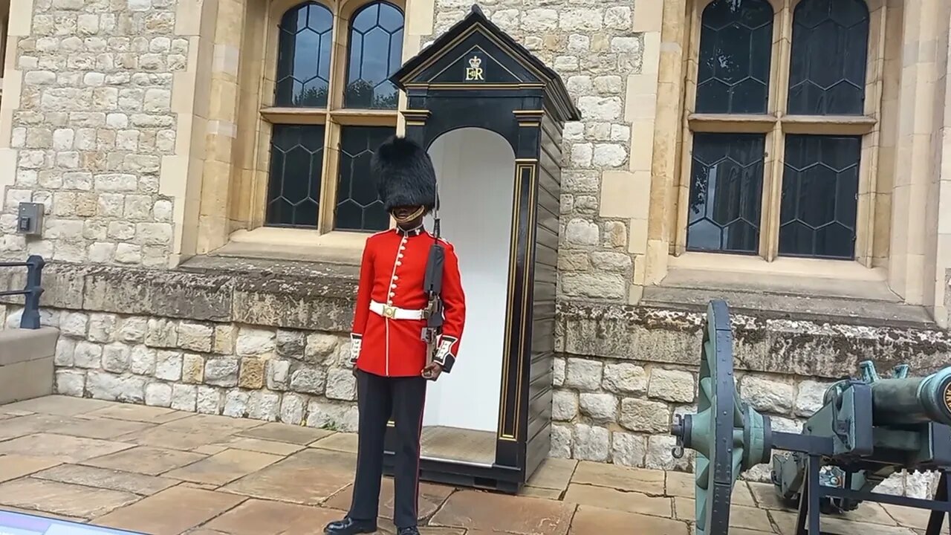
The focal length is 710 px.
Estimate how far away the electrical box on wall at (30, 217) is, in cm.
526.6
